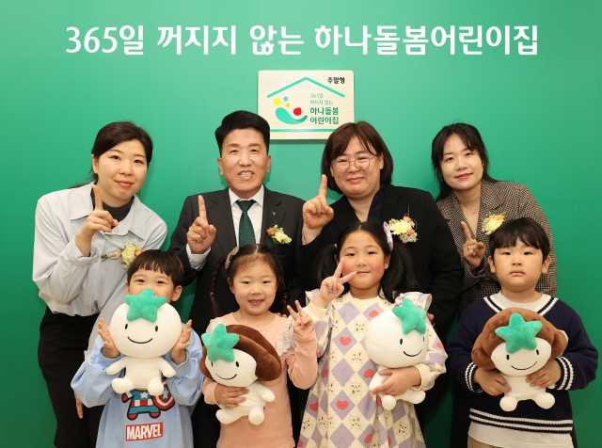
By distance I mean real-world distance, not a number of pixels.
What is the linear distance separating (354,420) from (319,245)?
800mm

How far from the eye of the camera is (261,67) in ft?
10.6

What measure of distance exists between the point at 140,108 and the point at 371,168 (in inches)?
59.3

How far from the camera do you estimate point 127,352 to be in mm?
2100

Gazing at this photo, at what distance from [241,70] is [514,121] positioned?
167 centimetres

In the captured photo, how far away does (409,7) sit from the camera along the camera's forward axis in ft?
10.6

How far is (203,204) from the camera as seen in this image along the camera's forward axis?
2.56 metres

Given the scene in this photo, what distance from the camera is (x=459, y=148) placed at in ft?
9.56

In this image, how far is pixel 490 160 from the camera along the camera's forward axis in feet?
10.7

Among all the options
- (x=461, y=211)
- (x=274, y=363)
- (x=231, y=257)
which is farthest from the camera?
(x=461, y=211)

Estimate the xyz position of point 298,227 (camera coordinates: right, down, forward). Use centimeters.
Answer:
(-1, 2, 281)

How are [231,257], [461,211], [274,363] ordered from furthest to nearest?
[461,211], [231,257], [274,363]

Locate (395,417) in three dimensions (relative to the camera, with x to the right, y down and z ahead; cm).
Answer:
(39, 80, 222)

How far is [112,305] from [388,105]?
6.31ft

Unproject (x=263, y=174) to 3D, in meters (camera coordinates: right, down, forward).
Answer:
(-0.19, -0.26, 2.80)

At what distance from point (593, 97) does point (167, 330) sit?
281cm

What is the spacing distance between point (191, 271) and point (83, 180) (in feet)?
3.66

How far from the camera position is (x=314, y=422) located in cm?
229

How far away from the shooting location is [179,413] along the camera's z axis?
2242 millimetres

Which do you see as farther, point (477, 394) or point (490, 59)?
point (490, 59)

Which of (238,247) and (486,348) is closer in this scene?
(486,348)

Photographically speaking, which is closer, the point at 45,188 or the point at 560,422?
the point at 560,422

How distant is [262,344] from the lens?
6.75ft
